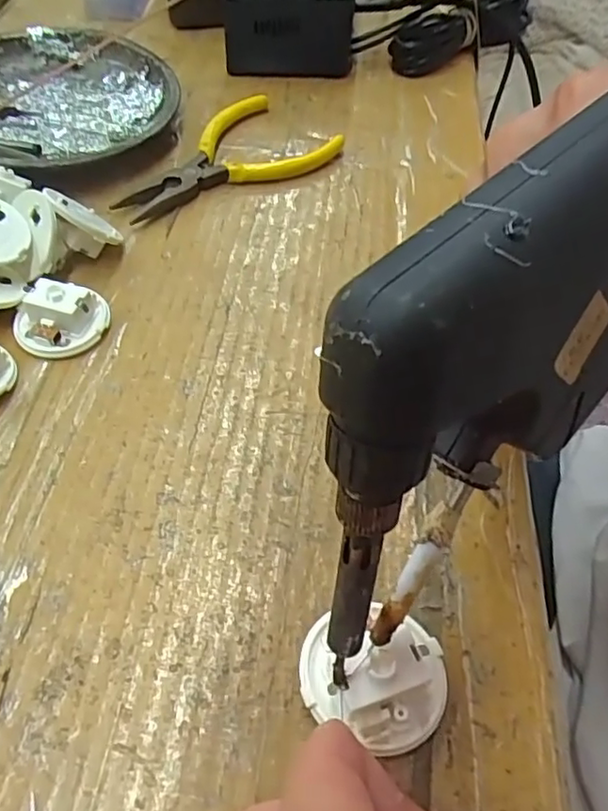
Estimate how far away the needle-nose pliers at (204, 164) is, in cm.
31.0
